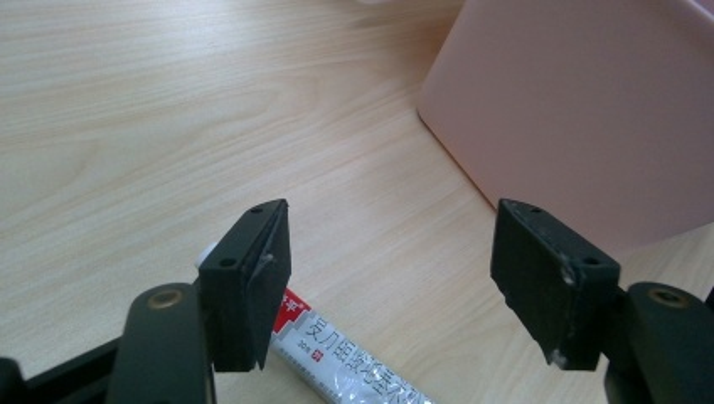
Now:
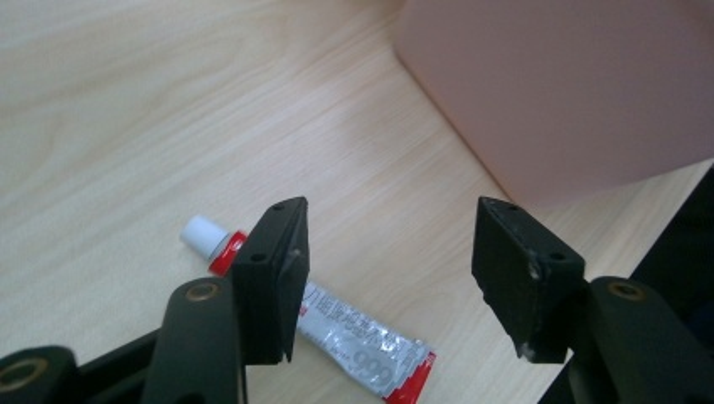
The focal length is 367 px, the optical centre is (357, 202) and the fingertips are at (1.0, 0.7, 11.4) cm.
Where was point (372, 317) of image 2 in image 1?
[394, 372]
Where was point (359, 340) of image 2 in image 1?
[379, 398]
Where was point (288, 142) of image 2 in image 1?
[313, 185]
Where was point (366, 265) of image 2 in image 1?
[387, 315]
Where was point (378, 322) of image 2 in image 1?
[400, 377]
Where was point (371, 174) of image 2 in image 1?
[393, 223]
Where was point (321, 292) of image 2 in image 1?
[340, 336]
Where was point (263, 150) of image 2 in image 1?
[287, 191]
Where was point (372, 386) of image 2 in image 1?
out of view
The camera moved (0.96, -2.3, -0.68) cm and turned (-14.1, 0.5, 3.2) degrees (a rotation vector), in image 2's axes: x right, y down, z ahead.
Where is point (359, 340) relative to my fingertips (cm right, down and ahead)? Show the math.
Same point in image 1: (379, 398)
Lens distortion: small
With the camera's turn undone = (379, 398) rotated by (14.1, -0.5, -3.2) degrees = (381, 292)
Disparity in y = 292 - 340 = -48 px
Pixels from centre = 292 - 202 = 90 px
Depth = (focal length * move down - pixels from centre * move ahead) / disparity = (367 * (-2.3) - 90 * (-0.68)) / (-48) = (-844.1 - (-61.2)) / (-48) = -782.9 / (-48) = 16.3 cm
Right of the camera = (x - centre x) * depth / focal length = (359 - 357) * 16.3 / 367 = 0.1 cm
Down from the camera = (y - centre y) * depth / focal length = (340 - 202) * 16.3 / 367 = 6.1 cm
From the fingertips = (right, down, depth) - fingertips = (0.1, 6.1, 16.3) - (1.0, 0.7, 11.4) = (-0.9, 5.4, 4.9) cm
Between the fingers? no
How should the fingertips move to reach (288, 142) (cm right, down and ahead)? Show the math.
Same point in image 1: (313, 185)
Lens distortion: small
With the camera's turn undone = (313, 185) rotated by (14.1, -0.5, -3.2) degrees = (304, 94)
Disparity in y = 94 - 142 = -48 px
Pixels from centre = 94 - 202 = -108 px
Depth = (focal length * move down - pixels from centre * move ahead) / disparity = (367 * (-2.3) - (-108) * (-0.68)) / (-48) = (-844.1 - 73.44) / (-48) = -917.54 / (-48) = 19.1 cm
Right of the camera = (x - centre x) * depth / focal length = (288 - 357) * 19.1 / 367 = -3.6 cm
Down from the camera = (y - centre y) * depth / focal length = (142 - 202) * 19.1 / 367 = -3.1 cm
From the fingertips = (right, down, depth) - fingertips = (-3.6, -3.1, 19.1) - (1.0, 0.7, 11.4) = (-4.6, -3.8, 7.7) cm
Between the fingers? no
